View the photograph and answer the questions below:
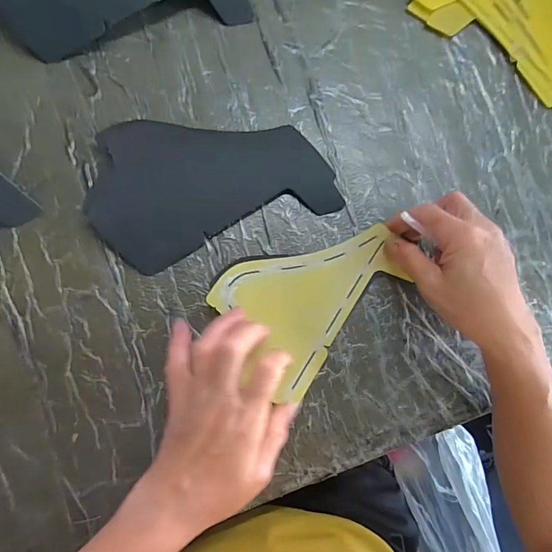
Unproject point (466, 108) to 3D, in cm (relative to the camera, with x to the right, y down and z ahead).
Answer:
(18.1, -15.5, 38.0)

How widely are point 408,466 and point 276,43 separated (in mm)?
648

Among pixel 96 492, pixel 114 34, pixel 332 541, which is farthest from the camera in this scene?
pixel 114 34

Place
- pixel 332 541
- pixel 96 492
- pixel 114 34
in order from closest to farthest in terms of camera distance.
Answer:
1. pixel 96 492
2. pixel 332 541
3. pixel 114 34

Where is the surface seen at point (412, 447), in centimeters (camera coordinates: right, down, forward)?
(23.9, 29.9, 64.0)

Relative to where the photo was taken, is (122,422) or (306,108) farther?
(306,108)

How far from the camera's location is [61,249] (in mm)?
319

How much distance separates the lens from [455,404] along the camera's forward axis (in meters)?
0.32

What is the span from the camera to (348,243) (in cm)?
34.0

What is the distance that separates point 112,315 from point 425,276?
0.804ft

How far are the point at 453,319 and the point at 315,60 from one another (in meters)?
0.26

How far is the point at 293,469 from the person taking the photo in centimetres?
30.2

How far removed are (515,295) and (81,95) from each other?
14.79 inches

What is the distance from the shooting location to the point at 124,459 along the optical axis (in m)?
0.30

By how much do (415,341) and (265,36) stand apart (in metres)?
0.30

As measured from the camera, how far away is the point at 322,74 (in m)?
0.37

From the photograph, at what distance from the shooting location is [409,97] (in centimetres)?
37.6

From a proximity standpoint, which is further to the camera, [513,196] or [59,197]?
[513,196]

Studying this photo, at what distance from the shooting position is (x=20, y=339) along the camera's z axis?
0.31 metres

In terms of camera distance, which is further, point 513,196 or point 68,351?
point 513,196

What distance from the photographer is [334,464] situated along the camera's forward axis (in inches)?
12.07

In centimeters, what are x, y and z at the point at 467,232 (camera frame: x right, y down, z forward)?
(13.7, -3.0, 27.7)

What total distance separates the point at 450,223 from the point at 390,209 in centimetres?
7.8
